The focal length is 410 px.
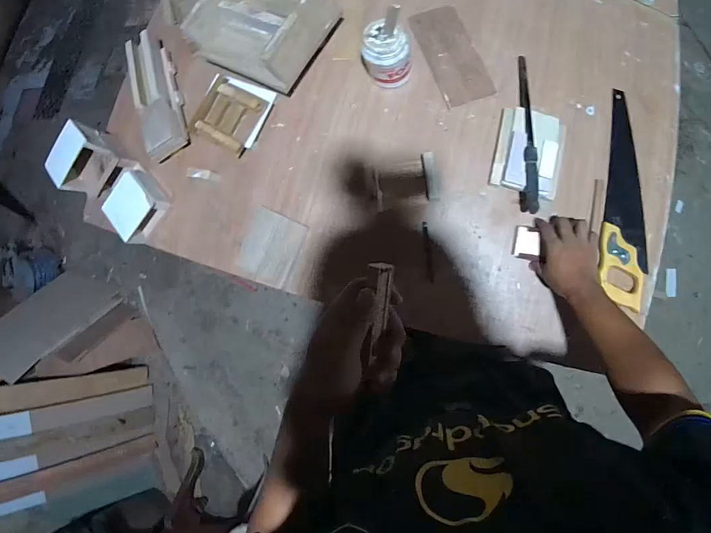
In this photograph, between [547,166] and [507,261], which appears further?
[507,261]

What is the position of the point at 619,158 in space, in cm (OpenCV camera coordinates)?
(48.1, -19.8, 62.5)

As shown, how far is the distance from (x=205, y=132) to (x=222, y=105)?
6.0 cm

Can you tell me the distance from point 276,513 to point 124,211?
0.621 meters

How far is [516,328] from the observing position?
26.20 inches

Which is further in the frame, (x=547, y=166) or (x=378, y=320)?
(x=547, y=166)

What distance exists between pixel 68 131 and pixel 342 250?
23.37 inches

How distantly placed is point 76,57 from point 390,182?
236.3 centimetres

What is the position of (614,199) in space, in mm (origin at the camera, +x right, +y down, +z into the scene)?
(463, -118, 628)

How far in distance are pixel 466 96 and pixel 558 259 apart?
329mm

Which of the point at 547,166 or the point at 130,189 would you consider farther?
the point at 130,189

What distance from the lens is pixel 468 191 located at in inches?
26.60

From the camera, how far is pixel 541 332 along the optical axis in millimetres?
654

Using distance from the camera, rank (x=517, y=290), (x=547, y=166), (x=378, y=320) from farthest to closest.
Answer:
1. (x=517, y=290)
2. (x=547, y=166)
3. (x=378, y=320)

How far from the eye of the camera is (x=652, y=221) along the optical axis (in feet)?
2.011

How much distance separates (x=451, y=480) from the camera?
0.294 meters

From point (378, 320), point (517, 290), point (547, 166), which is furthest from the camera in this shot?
point (517, 290)

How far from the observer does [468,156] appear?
675mm

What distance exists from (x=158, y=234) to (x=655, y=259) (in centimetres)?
97.4

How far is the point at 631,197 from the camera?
0.622 meters

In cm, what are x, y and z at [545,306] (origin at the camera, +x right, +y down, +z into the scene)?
(32.7, 7.2, 66.0)

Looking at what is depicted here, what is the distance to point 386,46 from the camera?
0.575 metres

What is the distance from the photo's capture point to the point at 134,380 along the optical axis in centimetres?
154.5
